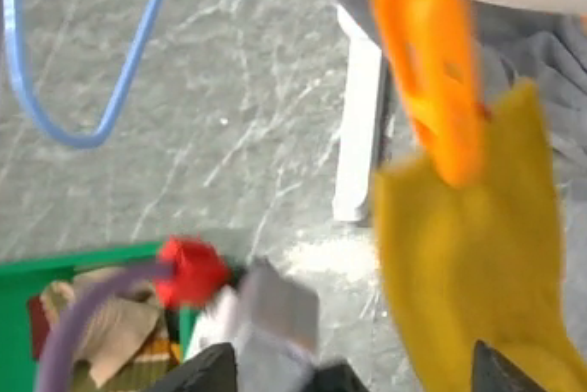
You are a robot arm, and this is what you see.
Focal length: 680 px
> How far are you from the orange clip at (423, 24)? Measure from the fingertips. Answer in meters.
0.08
